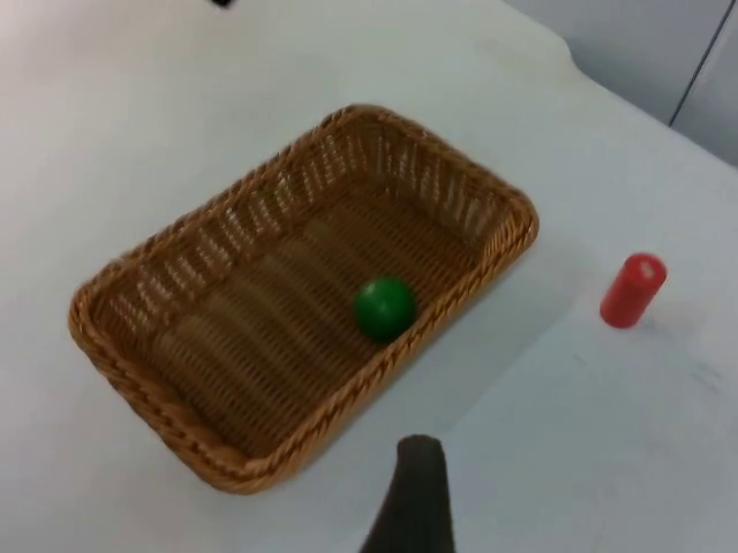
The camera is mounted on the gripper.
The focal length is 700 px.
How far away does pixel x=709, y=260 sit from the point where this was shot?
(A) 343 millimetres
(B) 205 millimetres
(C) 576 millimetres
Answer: C
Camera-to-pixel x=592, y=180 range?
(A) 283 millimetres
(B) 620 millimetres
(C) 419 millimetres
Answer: B
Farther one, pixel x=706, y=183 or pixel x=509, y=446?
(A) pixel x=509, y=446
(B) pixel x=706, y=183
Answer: B
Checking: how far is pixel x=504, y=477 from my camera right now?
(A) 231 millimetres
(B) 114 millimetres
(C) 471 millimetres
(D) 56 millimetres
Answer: C
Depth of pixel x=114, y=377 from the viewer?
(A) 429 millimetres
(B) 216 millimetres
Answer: A
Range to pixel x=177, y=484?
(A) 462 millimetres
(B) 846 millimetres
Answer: A
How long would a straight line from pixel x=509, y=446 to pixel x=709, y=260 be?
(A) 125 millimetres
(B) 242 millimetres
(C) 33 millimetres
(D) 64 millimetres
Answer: B
